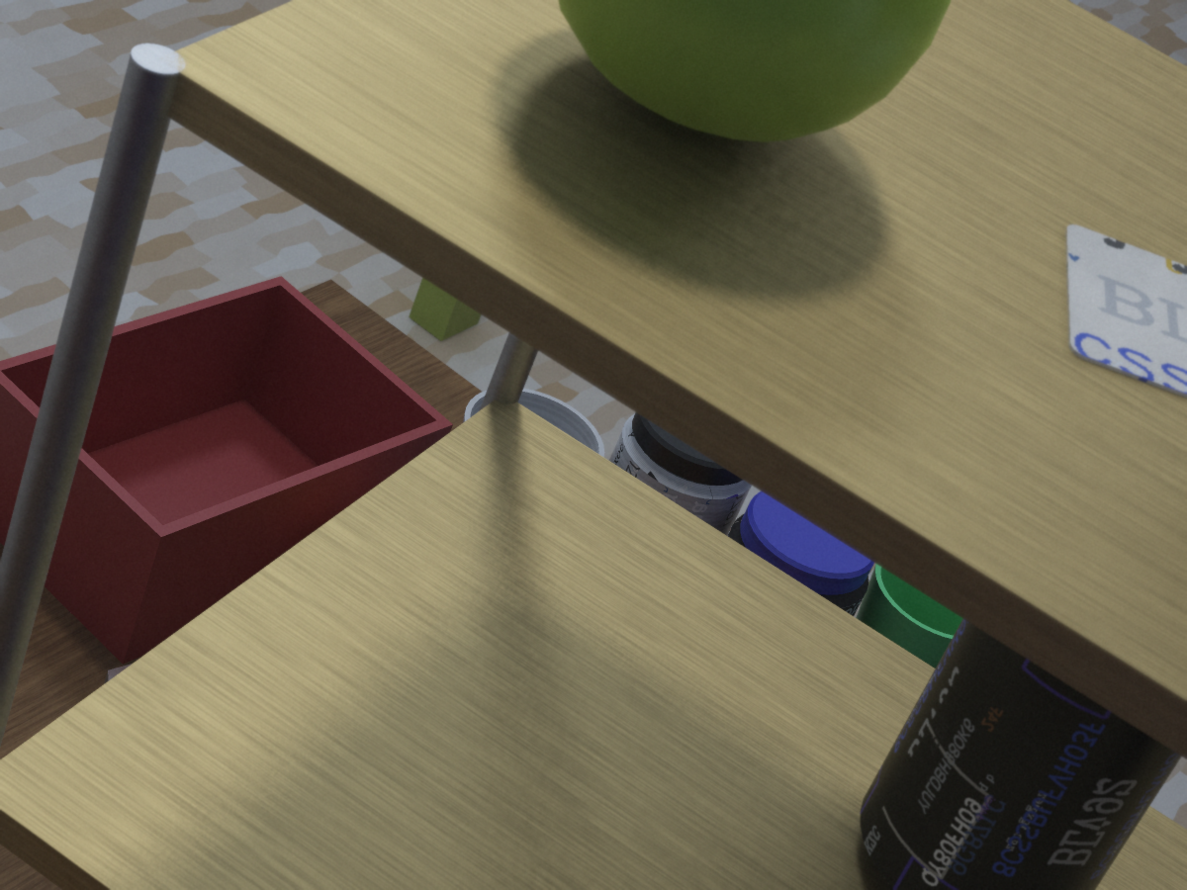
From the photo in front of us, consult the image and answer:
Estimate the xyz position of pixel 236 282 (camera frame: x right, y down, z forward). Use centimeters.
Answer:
(-44.9, -20.5, 321.8)

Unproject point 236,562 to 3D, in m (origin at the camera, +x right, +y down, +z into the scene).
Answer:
(-0.176, 0.058, 1.260)

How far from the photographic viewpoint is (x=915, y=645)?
1298 mm

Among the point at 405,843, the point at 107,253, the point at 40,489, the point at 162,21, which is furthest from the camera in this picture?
the point at 162,21

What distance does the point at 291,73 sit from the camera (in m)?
0.49

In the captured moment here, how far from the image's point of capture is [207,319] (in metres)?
1.35

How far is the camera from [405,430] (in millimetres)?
1354

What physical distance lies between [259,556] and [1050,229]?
0.78 meters

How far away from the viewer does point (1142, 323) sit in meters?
0.53

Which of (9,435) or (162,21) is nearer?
(9,435)

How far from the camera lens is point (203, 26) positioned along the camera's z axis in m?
3.69

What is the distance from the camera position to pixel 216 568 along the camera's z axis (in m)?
1.25

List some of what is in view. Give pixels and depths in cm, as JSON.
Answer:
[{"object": "bin", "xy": [207, 444], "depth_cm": 138.9}]

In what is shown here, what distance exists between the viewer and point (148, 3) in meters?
3.69

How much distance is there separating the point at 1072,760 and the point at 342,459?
710 mm

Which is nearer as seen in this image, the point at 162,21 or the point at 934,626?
the point at 934,626

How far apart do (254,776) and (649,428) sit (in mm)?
688

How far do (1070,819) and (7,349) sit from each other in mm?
2469
